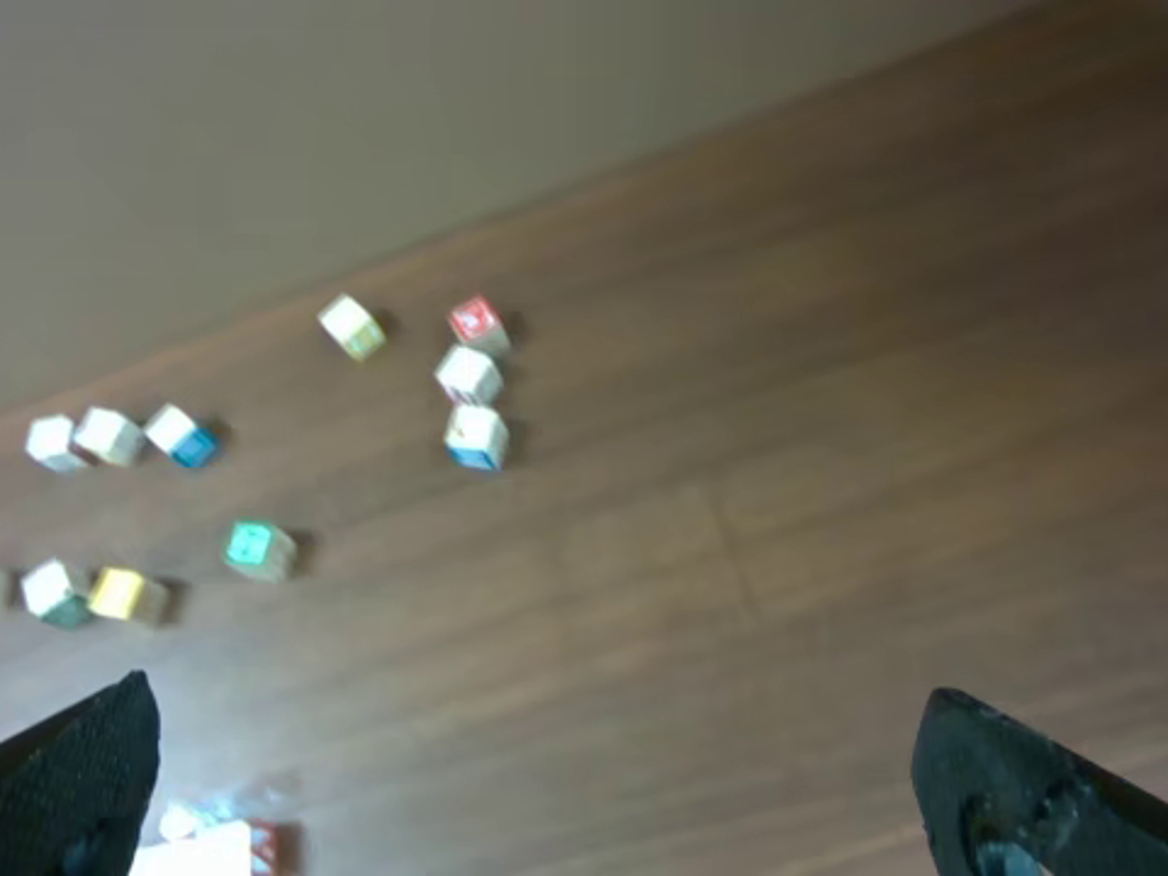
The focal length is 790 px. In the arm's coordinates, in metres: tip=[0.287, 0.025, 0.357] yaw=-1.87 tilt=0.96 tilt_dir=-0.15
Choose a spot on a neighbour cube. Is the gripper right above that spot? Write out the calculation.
Neighbour cube: at (475, 434)
Spot straight below the gripper: (680, 850)
Offset right in the image ~ -0.115 m
Offset up in the image ~ 0.246 m
Image right, in the arm's axes = (cos(yaw), sin(yaw)) = (cos(-1.87), sin(-1.87)) = (-0.295, -0.956)
Image up, in the arm's axes = (-sin(yaw), cos(yaw)) = (0.956, -0.295)
Move = offset right * image right + offset up * image up = -0.115 * (-0.295, -0.956) + 0.246 * (0.956, -0.295) = (0.269, 0.037) m
New position = tip + move = (0.287, 0.025) + (0.269, 0.037) = (0.556, 0.062) m
Length of the move = sqrt(0.269**2 + 0.037**2) = 0.272 m
Lined up (within 0.02 m)? 0.272 >= 0.02, so no
